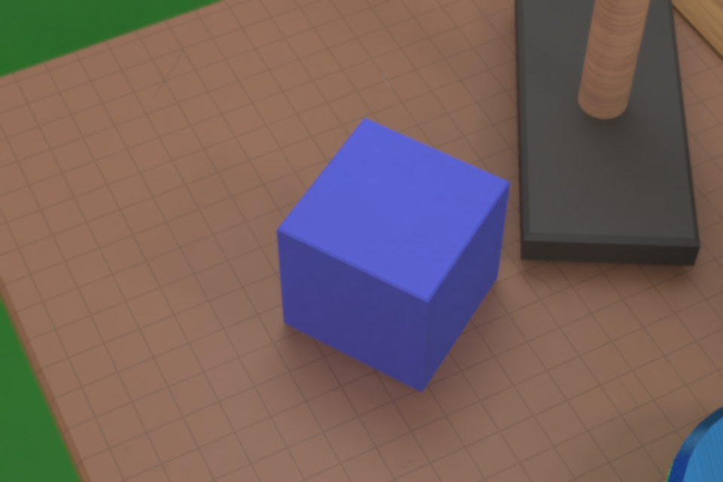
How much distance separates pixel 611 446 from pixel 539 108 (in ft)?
0.420

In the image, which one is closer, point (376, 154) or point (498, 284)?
point (376, 154)

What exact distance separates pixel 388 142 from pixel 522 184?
2.40 inches

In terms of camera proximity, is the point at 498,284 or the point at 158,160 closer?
the point at 498,284

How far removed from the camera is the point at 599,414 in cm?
46.5

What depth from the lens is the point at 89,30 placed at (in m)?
1.424

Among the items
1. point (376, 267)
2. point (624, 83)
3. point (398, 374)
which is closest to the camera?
point (376, 267)

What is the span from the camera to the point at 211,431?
461mm

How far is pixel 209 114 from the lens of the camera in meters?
0.540

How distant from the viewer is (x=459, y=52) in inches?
22.03

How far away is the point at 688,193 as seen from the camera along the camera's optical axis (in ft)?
1.630

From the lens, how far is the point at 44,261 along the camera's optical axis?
50.1 cm

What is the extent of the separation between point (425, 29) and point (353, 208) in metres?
0.141

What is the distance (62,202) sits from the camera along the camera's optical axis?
0.516m

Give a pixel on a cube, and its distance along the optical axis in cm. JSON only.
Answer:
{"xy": [392, 252], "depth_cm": 43.8}

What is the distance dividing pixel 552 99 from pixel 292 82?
0.322 ft

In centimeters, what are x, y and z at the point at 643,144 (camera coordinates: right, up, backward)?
(9.8, 3.4, -51.0)

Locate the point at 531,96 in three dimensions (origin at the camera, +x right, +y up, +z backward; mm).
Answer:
(60, 51, -523)
